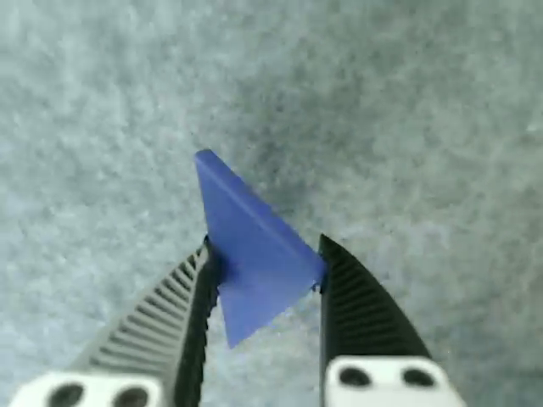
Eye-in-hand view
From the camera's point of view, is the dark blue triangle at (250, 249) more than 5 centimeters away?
yes
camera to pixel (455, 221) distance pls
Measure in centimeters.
14.4 centimeters
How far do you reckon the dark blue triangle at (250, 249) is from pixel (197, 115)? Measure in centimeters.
4.7 centimeters
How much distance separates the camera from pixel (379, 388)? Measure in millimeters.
70 millimeters
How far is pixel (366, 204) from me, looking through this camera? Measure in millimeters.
140 millimeters
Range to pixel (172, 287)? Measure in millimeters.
102 millimeters
